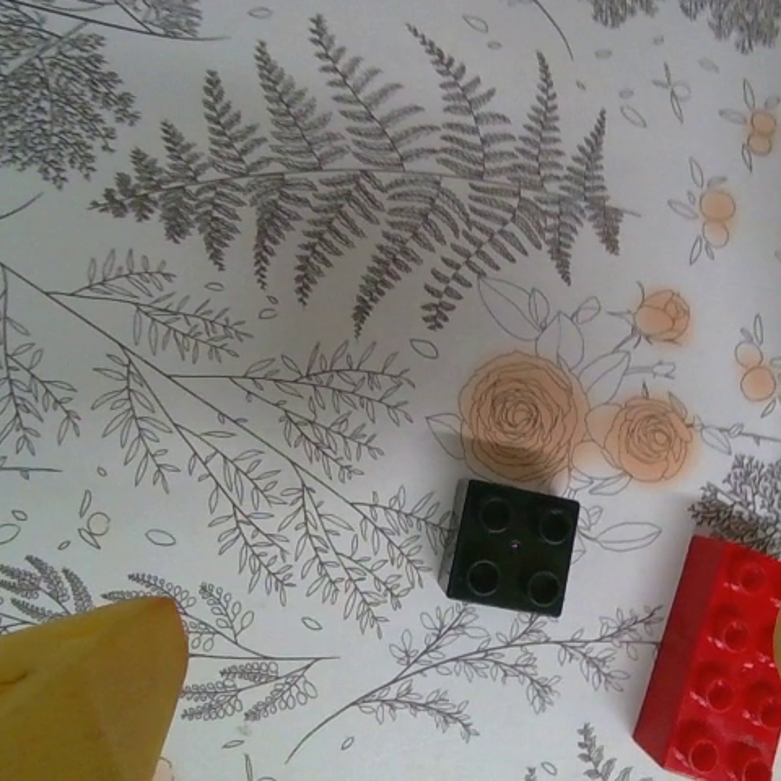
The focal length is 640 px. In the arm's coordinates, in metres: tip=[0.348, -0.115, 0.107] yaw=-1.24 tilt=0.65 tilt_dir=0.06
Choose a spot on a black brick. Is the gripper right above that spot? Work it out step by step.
Black brick: at (514, 545)
Going straight down, the gripper lands at: (416, 563)
Gap right in the image ~ 0.024 m
Gap up in the image ~ 0.006 m
Image right, in the arm's axes = (cos(yaw), sin(yaw)) = (cos(-1.24), sin(-1.24)) = (0.325, -0.946)
Image up, in the arm's axes = (-sin(yaw), cos(yaw)) = (0.946, 0.325)
Move = gap right * image right + gap up * image up = 0.024 * (0.325, -0.946) + 0.006 * (0.946, 0.325) = (0.013, -0.021) m
New position = tip + move = (0.348, -0.115) + (0.013, -0.021) = (0.361, -0.136) m
Distance to move = sqrt(0.013**2 + (-0.021)**2) = 0.025 m
Lined up (within 0.02 m)? 0.025 >= 0.02, so no
